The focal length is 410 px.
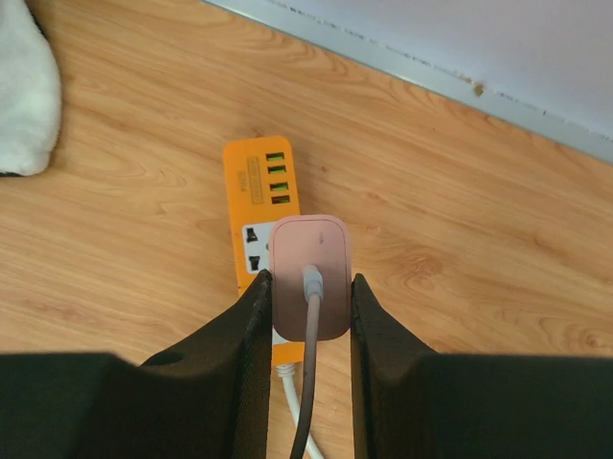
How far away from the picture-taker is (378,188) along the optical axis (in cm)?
32.8

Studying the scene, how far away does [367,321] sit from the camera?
96 mm

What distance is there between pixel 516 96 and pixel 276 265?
1.004ft

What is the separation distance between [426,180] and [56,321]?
0.975 ft

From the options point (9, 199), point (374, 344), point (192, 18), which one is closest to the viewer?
point (374, 344)

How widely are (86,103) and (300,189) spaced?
0.573 feet

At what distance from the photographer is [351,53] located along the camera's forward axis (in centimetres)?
34.1

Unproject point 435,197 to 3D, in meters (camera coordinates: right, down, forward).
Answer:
(0.105, -0.026, 0.330)

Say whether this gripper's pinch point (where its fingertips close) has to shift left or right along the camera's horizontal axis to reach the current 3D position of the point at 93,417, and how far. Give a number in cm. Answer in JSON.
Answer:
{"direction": "left", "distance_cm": 2.3}

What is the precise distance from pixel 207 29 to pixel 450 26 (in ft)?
0.623

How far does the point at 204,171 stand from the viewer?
1.055 feet

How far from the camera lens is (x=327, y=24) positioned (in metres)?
0.340

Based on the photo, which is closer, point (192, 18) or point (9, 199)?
point (9, 199)

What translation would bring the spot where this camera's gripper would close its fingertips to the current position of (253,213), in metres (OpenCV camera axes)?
(-0.040, -0.030, 0.140)

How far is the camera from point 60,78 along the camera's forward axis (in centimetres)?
32.2

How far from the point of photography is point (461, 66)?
1.098 ft

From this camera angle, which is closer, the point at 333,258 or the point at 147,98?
the point at 333,258

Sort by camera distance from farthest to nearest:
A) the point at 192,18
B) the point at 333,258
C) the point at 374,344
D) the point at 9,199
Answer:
the point at 192,18
the point at 9,199
the point at 333,258
the point at 374,344

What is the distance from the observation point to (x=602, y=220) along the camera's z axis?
0.337m

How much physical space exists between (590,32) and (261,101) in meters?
0.236

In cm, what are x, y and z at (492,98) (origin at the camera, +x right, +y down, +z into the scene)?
(16.1, -11.4, 34.5)

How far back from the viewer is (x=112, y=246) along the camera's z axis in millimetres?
312

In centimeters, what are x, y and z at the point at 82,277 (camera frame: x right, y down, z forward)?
(-16.2, 3.5, 30.9)

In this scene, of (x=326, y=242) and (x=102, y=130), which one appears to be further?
(x=102, y=130)

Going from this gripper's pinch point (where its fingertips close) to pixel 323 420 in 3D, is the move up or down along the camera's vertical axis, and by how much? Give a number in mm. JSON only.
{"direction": "down", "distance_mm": 124}

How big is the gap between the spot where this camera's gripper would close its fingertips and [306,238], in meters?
0.019

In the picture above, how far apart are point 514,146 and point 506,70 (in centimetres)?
6.3
